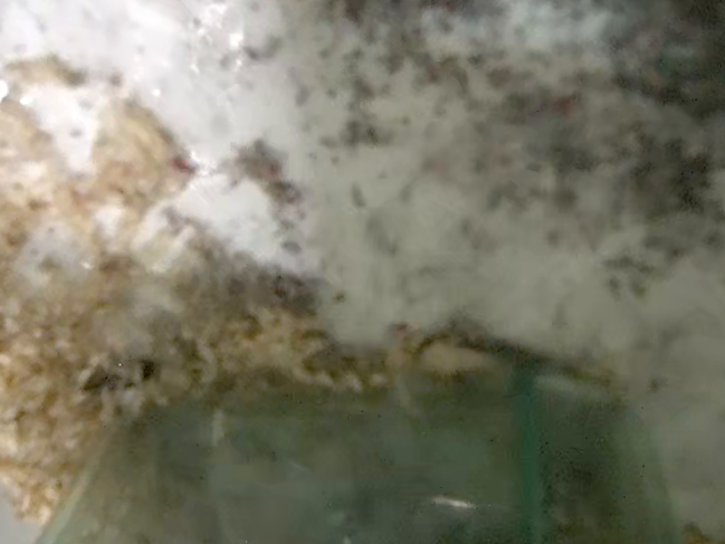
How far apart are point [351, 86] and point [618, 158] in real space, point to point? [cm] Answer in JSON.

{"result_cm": 2.9}

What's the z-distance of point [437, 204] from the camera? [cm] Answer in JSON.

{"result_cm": 8.6}

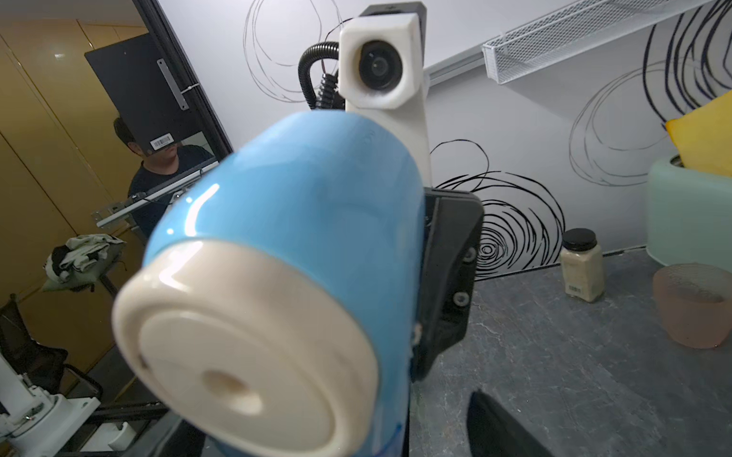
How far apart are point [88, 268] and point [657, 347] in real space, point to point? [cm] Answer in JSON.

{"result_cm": 278.7}

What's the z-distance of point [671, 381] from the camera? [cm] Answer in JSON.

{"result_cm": 41.9}

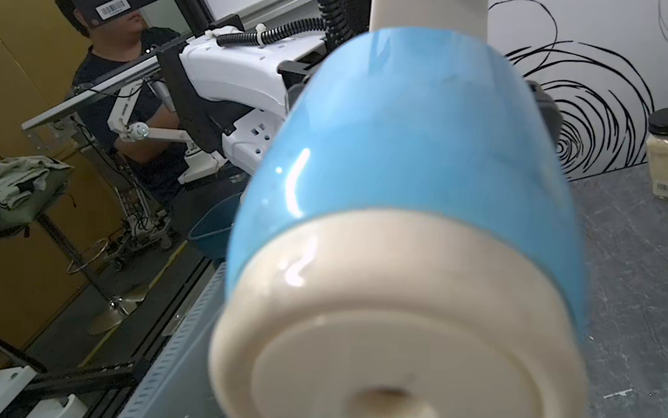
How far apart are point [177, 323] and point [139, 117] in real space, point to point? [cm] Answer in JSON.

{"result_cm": 74.3}

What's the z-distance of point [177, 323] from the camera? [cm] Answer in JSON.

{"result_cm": 83.7}

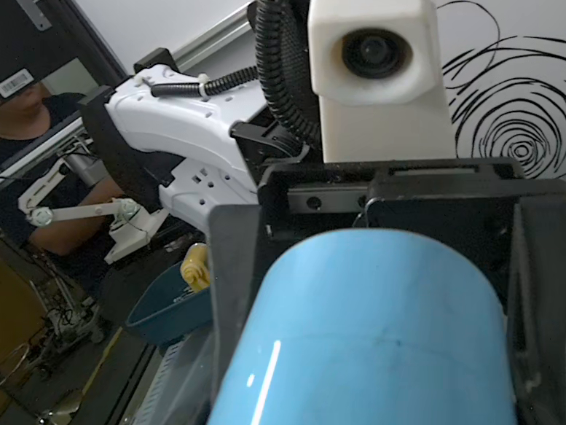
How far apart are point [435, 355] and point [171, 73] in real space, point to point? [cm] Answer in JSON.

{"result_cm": 37.3}

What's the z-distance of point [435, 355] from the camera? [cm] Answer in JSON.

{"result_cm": 8.0}

